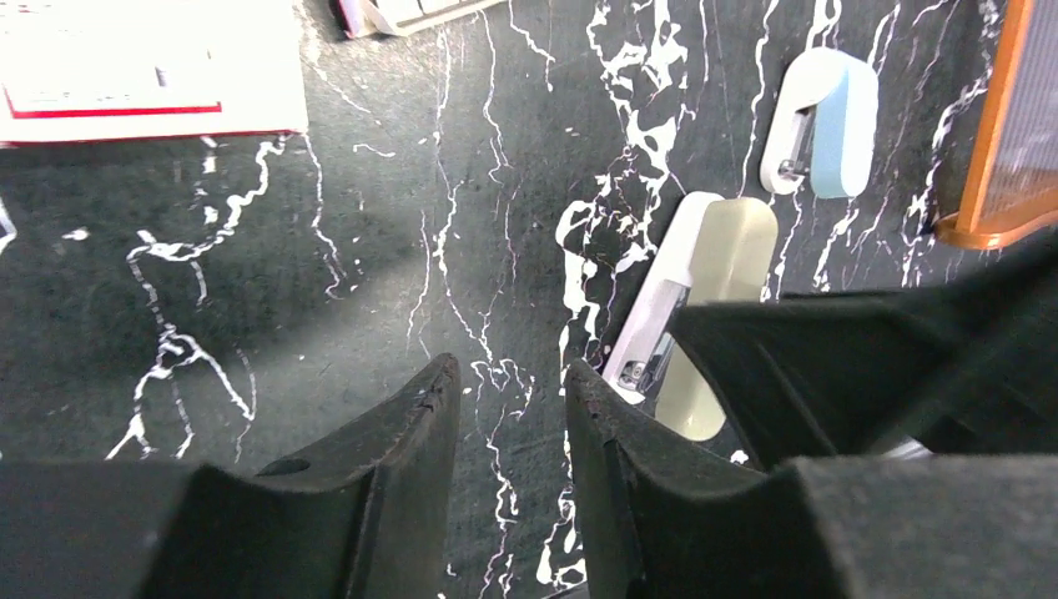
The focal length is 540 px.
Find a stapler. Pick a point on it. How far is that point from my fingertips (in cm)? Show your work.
Where the fingertips would meet: at (510, 369), depth ≈ 14.9 cm
Stapler: at (827, 94), depth ≈ 24.0 cm
Ahead = object depth - fingertip depth = 24.0 - 14.9 = 9.1 cm
Right of the fingertips ≈ 14.1 cm
Down from the fingertips ≈ -11.2 cm
Straight-line distance = √(ahead² + right² + down²) = √(9.1² + 14.1² + (-11.2)²) = 20.2 cm
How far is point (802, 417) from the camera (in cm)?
15.4
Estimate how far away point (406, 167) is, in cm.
18.2
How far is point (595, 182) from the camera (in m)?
0.223
